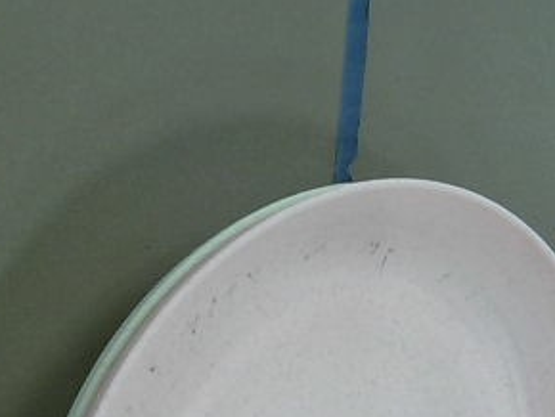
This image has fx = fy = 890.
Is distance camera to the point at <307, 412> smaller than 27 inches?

yes

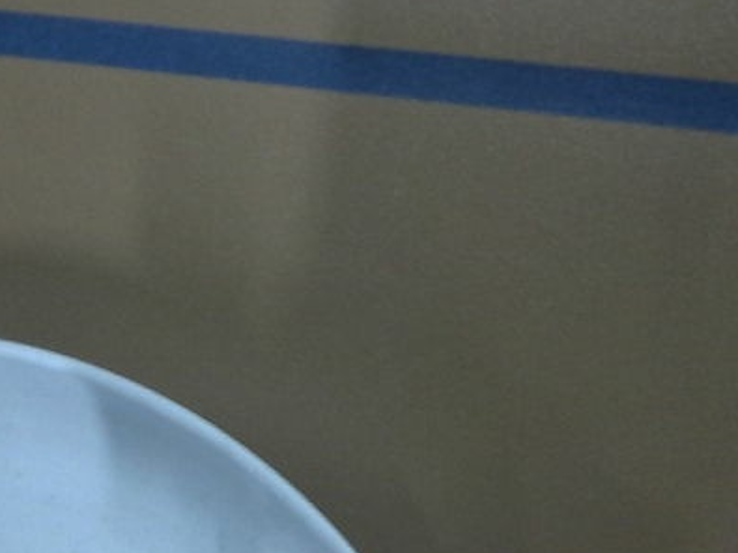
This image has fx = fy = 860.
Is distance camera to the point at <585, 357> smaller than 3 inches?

no

